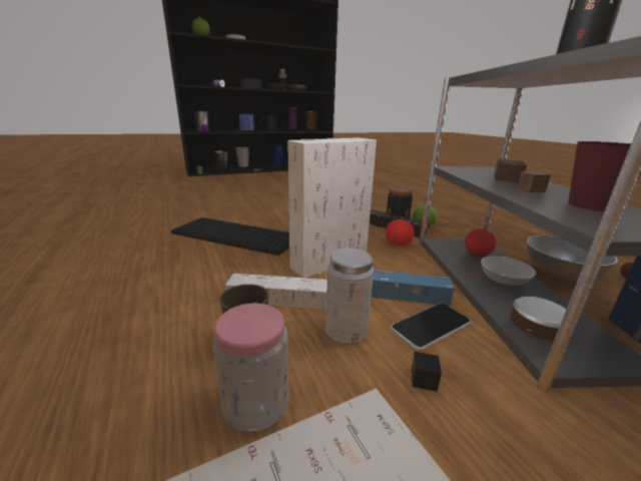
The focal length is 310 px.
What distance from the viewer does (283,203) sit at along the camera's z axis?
1235mm

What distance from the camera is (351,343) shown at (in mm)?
496

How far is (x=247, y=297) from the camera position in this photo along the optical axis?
50.0cm

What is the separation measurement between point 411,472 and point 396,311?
0.948ft

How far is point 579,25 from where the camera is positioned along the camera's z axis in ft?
1.565

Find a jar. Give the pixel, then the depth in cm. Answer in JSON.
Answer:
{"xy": [400, 201], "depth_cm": 99.4}

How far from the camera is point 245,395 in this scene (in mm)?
335

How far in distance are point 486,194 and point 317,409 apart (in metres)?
0.460

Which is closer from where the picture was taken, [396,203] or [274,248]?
[274,248]

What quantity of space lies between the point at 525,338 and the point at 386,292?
0.780ft

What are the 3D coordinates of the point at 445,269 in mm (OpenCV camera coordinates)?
(293, 67, 734)

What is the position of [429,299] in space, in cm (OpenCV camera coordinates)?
(21.2, 11.4, 60.9)

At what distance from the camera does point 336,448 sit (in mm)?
348

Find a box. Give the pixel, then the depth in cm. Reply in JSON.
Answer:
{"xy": [328, 199], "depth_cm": 66.2}

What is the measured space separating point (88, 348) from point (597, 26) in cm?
91.2

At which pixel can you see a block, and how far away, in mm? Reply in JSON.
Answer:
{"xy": [426, 371], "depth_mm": 413}

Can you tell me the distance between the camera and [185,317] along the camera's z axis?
21.96 inches

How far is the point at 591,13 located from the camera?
465 millimetres

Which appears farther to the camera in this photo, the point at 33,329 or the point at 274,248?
the point at 274,248

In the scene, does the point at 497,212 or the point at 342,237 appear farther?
the point at 497,212
